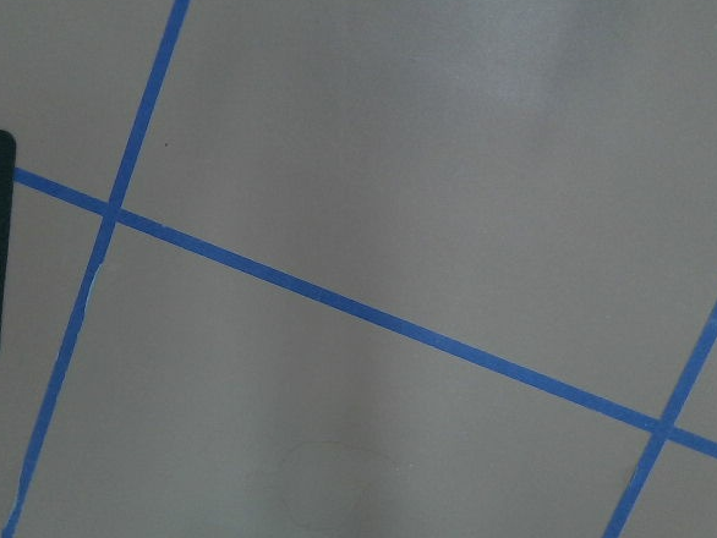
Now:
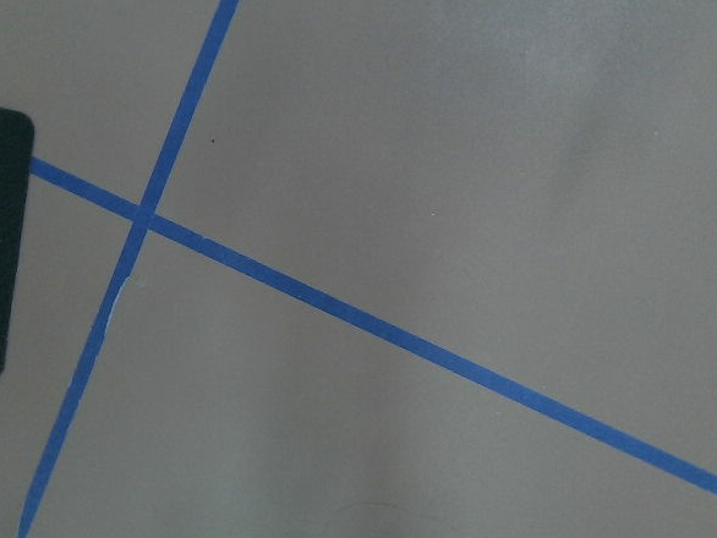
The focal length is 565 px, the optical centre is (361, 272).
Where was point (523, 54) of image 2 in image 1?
[413, 60]
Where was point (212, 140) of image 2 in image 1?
[165, 144]
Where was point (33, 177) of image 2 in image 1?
[17, 184]
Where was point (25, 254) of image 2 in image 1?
[12, 250]
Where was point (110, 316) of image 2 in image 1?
[88, 297]
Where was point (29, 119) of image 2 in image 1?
[11, 135]
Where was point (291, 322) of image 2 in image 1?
[241, 292]
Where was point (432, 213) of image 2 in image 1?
[350, 194]
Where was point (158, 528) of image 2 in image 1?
[139, 478]
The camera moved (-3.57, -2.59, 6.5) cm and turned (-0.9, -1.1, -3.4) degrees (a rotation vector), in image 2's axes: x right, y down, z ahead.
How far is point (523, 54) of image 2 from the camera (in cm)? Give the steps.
Same point in image 1: (413, 60)
Lens distortion: small
Corrected for the turn = (413, 60) rotated by (0.9, 1.1, 3.4) degrees = (437, 53)
Parallax in x = 437 - 523 = -86 px
Pixels from centre = 437 - 361 = 76 px
Depth = (focal length * move right - pixels from centre * move ahead) / parallax = (565 * (-3.57) - 76 * 6.5) / (-86) = (-2017.05 - 494) / (-86) = -2511.05 / (-86) = 29.2 cm
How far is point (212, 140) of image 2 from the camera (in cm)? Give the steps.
Same point in image 1: (165, 144)
Lens distortion: small
Corrected for the turn = (165, 144) rotated by (0.9, 1.1, 3.4) degrees = (184, 124)
Parallax in x = 184 - 212 = -28 px
Pixels from centre = 184 - 361 = -177 px
Depth = (focal length * move right - pixels from centre * move ahead) / parallax = (565 * (-3.57) - (-177) * 6.5) / (-28) = (-2017.05 - (-1150.5)) / (-28) = -866.55 / (-28) = 30.9 cm
